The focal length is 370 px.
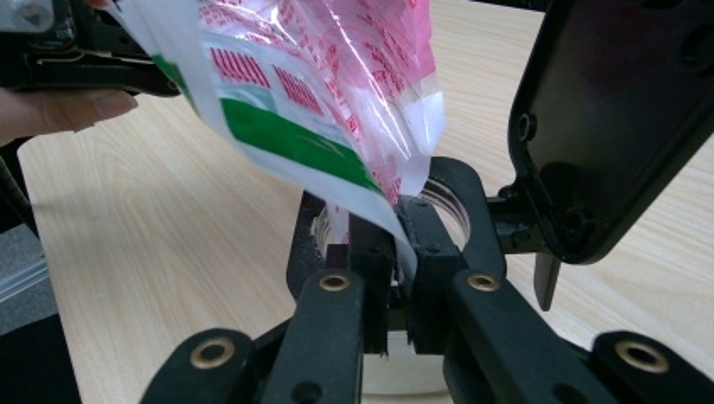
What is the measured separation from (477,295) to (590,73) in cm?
7.1

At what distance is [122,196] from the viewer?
0.31m

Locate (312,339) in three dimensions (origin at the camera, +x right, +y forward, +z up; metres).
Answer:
(-0.007, 0.057, -0.022)

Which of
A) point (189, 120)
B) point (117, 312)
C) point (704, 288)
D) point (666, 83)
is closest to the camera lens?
point (666, 83)

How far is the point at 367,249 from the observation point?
81 mm

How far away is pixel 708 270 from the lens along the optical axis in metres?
0.20

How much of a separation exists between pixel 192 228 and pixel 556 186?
24.1 centimetres

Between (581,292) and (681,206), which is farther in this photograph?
(681,206)

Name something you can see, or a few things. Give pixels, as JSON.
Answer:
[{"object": "bag", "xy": [337, 76]}, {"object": "little clear jar", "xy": [450, 212]}]

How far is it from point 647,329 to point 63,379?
38.6 centimetres

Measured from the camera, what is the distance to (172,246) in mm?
257

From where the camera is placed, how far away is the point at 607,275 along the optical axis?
20.0cm

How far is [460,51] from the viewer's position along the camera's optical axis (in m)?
0.43

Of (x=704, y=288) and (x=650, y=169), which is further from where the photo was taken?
(x=704, y=288)

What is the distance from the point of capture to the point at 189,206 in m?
0.29

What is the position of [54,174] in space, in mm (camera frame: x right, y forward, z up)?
(-286, 344, 26)

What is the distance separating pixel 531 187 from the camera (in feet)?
0.41

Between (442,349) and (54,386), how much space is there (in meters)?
0.33
